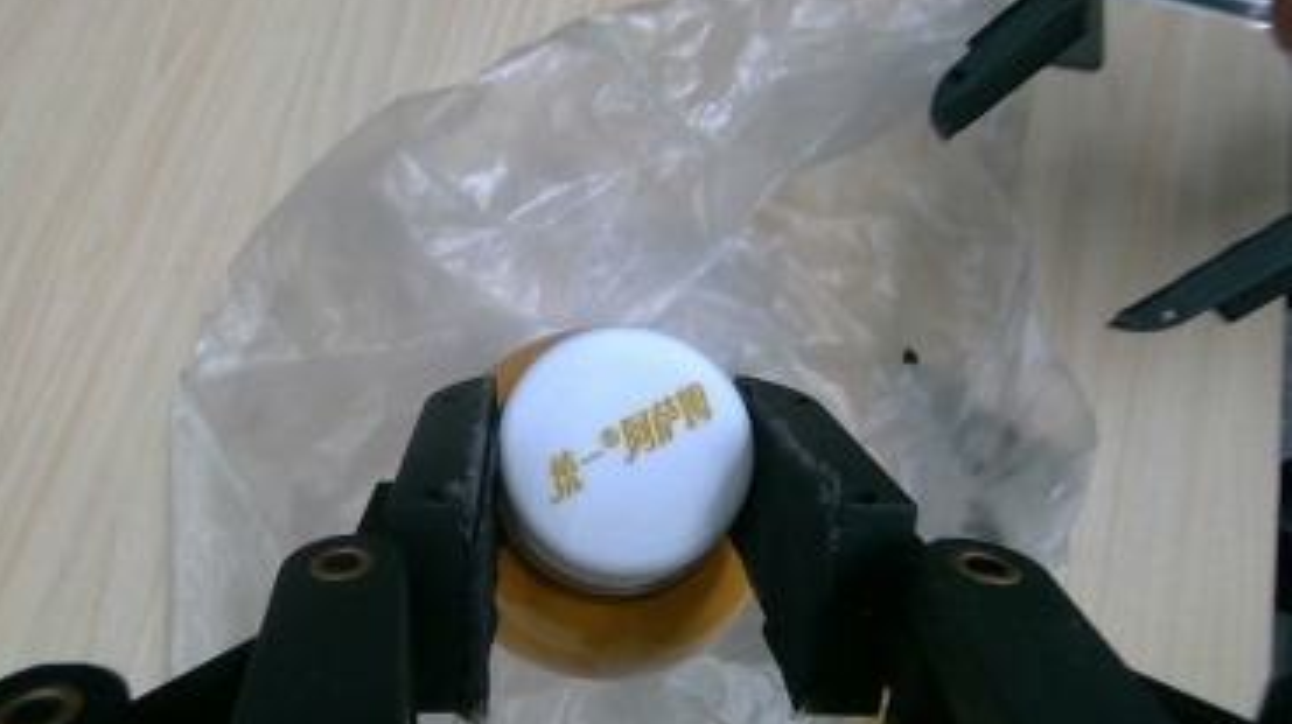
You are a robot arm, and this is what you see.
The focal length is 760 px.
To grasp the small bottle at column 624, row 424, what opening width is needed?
About 2.8 cm across.
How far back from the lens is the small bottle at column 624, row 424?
I'd say 8.9 cm.
